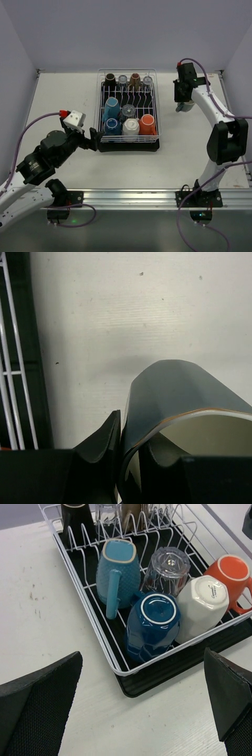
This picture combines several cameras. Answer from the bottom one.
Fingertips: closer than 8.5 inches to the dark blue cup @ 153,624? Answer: Yes.
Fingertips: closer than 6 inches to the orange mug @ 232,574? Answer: No.
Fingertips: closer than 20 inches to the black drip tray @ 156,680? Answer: Yes.
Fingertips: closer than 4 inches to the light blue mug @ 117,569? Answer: No.
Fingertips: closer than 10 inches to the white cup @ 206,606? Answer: Yes.
